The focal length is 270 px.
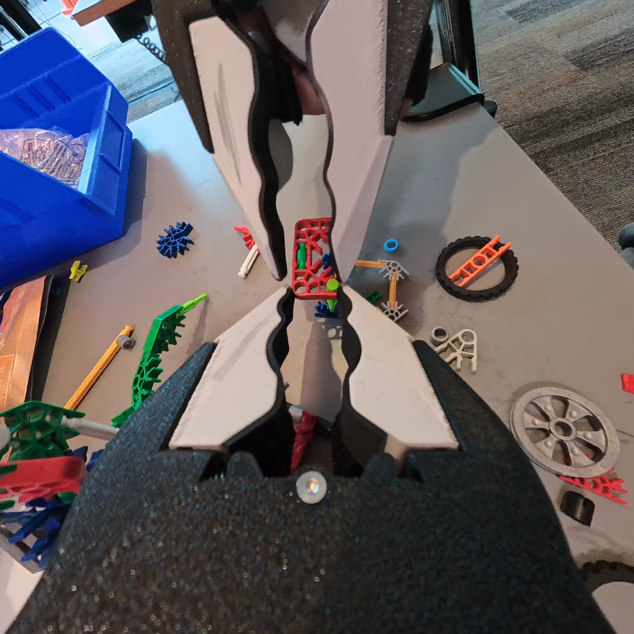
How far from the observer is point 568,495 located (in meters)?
0.116

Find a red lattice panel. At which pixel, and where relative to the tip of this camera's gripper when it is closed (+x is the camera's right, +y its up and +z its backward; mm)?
(310, 261), offset (-4, 14, 10)

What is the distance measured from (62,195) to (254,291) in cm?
17.8

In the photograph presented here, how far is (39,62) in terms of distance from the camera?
0.284 m

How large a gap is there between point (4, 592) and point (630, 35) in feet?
7.456

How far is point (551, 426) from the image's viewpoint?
0.124m

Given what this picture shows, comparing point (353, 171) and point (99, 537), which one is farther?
point (353, 171)

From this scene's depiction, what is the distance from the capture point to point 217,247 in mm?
236

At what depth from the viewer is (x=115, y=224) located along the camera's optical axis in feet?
0.850

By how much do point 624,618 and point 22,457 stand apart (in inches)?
9.05

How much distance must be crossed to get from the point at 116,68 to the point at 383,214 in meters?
3.709

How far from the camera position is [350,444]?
75 mm

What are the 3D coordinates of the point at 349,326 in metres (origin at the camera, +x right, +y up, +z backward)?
(0.013, -0.004, -0.102)

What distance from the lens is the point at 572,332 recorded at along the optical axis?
0.144 metres

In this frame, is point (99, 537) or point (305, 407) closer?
point (99, 537)

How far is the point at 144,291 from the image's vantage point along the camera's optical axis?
23.6 centimetres

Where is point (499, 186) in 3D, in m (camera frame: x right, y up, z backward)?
(0.130, 0.093, -0.190)

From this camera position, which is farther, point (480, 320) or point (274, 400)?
point (480, 320)

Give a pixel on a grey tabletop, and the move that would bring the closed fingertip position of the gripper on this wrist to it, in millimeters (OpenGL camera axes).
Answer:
[480,192], offset (118, 75, -40)
